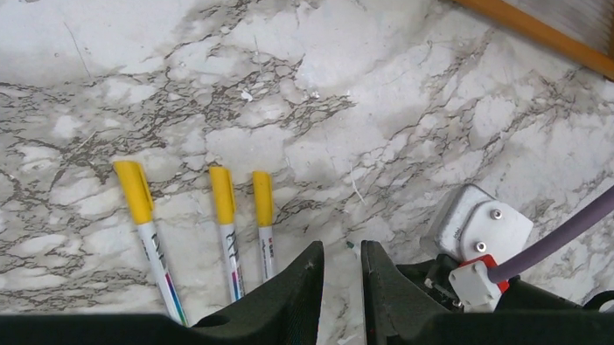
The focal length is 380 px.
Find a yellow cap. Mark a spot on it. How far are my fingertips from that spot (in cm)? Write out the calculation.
Where the fingertips would meet: at (342, 248), depth ≈ 14.9 cm
Yellow cap: at (129, 170), depth ≈ 23.7 cm
Forward = object depth - fingertip depth = 23.7 - 14.9 = 8.8 cm
Right of the fingertips ≈ -13.8 cm
Down from the fingertips ≈ -3.8 cm
Straight-line distance = sqrt(forward^2 + right^2 + down^2) = sqrt(8.8^2 + (-13.8)^2 + (-3.8)^2) = 16.8 cm
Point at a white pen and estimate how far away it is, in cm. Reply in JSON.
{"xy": [261, 178], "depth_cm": 28.0}
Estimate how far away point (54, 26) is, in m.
0.22
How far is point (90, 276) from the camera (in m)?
0.24
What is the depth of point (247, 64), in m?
0.28
